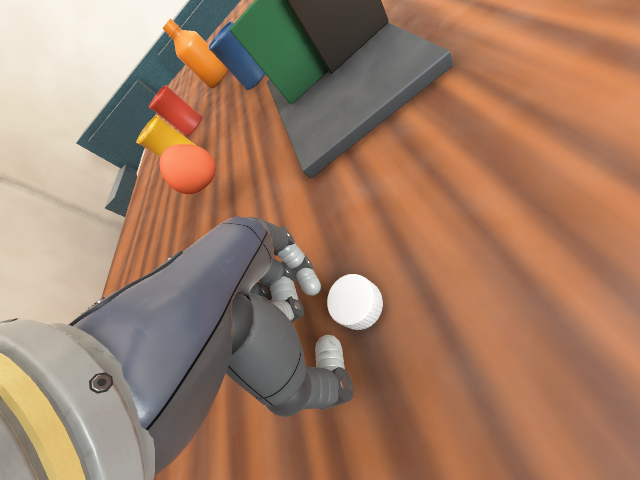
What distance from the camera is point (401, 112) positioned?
24.2 centimetres

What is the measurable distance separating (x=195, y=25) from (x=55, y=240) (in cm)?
201.0

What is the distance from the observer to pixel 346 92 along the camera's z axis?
11.04 inches

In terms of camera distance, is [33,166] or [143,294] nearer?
[143,294]

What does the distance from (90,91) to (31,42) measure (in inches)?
13.00

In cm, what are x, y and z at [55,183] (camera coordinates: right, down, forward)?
(-223.9, -47.8, 225.3)

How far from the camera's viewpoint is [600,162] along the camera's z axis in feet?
0.459

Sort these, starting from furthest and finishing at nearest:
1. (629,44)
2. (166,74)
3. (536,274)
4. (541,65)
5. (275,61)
(166,74) → (275,61) → (541,65) → (629,44) → (536,274)

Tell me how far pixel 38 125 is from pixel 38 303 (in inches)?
50.40

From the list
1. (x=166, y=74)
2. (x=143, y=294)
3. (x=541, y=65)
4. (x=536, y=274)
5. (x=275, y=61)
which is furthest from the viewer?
(x=166, y=74)

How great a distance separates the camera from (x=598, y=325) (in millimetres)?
115

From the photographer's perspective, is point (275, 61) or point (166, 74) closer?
point (275, 61)

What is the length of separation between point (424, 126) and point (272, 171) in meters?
0.180

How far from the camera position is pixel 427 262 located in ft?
0.555

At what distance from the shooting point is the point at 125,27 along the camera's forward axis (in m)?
1.690

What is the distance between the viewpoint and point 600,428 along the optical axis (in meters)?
0.103

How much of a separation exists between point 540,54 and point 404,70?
9.8 centimetres

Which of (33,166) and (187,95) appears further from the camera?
(33,166)

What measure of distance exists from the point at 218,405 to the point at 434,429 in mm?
168

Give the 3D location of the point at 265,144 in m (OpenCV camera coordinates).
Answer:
(-0.076, -0.132, 0.369)

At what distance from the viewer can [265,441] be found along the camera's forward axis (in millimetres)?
179

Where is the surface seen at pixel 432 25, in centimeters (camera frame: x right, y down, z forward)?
(11.5, -21.9, 27.1)

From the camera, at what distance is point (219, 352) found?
7.8 centimetres
